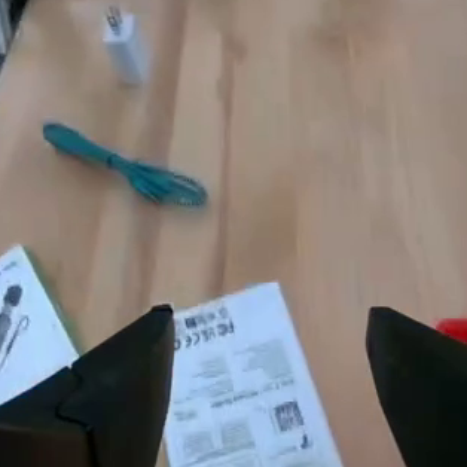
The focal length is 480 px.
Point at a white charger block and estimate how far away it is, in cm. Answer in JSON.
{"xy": [124, 40], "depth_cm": 38.3}
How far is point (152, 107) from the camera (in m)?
0.397
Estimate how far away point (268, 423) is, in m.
0.245
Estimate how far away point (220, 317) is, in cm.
27.8
